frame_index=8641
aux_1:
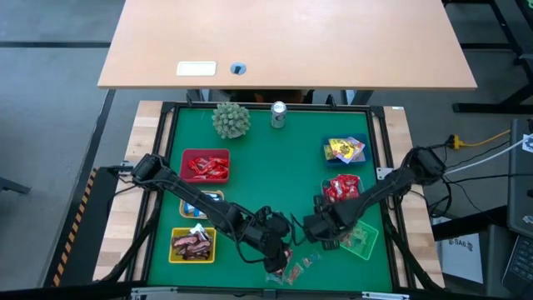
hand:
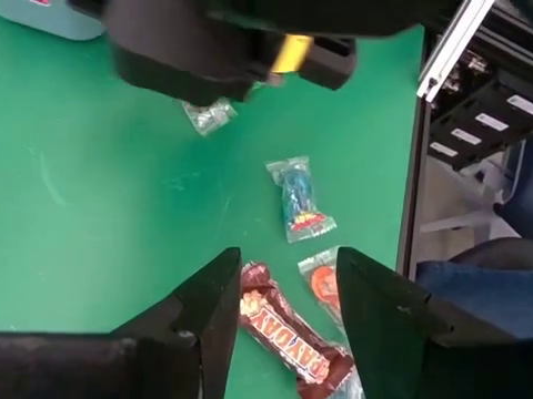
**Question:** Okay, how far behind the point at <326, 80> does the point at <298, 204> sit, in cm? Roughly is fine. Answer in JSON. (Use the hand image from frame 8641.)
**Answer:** {"estimate_cm": 9}

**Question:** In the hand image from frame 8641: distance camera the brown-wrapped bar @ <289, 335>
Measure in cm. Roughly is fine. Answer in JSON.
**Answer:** {"estimate_cm": 23}

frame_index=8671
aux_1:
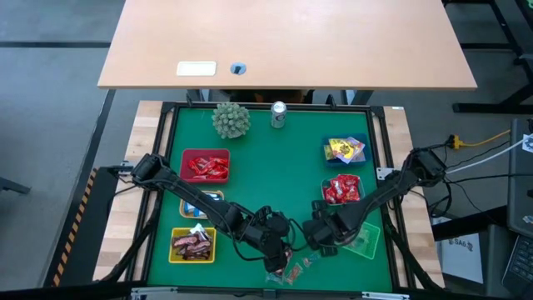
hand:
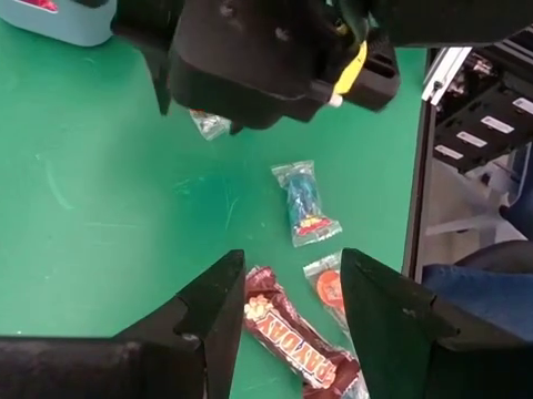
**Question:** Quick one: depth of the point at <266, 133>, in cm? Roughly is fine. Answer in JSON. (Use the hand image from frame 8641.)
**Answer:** {"estimate_cm": 30}

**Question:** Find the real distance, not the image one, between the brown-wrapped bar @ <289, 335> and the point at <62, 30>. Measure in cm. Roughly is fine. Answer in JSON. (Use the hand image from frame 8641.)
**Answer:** {"estimate_cm": 27}

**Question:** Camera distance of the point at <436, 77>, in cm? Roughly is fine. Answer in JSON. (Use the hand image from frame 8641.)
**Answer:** {"estimate_cm": 38}

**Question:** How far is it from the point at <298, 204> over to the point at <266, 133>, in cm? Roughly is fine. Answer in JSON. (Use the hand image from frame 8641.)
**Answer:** {"estimate_cm": 7}

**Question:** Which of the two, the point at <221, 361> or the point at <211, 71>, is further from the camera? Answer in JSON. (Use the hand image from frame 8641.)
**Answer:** {"estimate": "point at <211, 71>"}

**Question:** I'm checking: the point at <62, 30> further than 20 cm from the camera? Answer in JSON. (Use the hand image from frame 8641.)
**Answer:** {"estimate": true}

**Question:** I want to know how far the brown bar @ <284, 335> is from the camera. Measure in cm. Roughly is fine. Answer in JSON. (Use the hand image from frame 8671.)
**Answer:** {"estimate_cm": 23}

